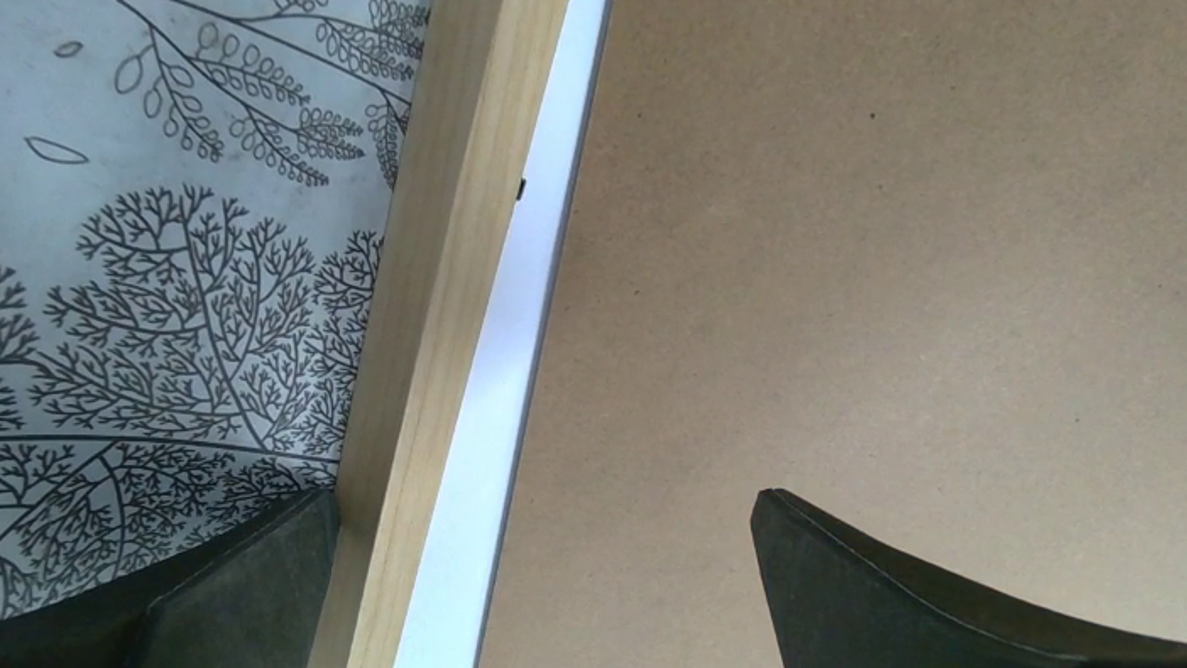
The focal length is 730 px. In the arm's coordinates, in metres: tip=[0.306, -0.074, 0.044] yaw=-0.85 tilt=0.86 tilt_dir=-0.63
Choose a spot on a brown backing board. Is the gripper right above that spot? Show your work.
Brown backing board: pixel (910, 308)
Going straight down, the gripper lands at: (446, 429)
Gap right in the image ≈ 0.109 m
Gap up in the image ≈ 0.007 m
Image right, in the arm's axes = (cos(yaw), sin(yaw)) = (cos(-0.85), sin(-0.85)) = (0.660, -0.751)
Image up, in the arm's axes = (-sin(yaw), cos(yaw)) = (0.751, 0.660)
Move = gap right × image right + gap up × image up = 0.109 × (0.660, -0.751) + 0.007 × (0.751, 0.660) = (0.077, -0.077) m
Goal = tip + move = (0.306, -0.074) + (0.077, -0.077) = (0.383, -0.151) m
Length of the move = √(0.077² + (-0.077)²) = 0.109 m
Lined up (within 0.02 m)? 0.109 ≥ 0.02, so no
